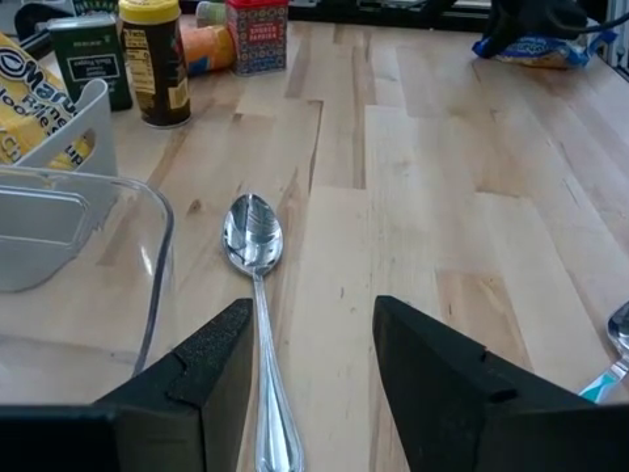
Is this statement false or true: the dark spice jar at (151, 38) is not to the right of the spoon at (253, 237)?
true
Once the image is turned upside down by a half-turn rotation, is the dark spice jar at (151, 38) on the left or right of the spoon at (253, 237)?
right
If a printer prints this photo starting from its bottom edge, which of the spoon at (253, 237) or the dark spice jar at (151, 38) gets printed first?
the spoon
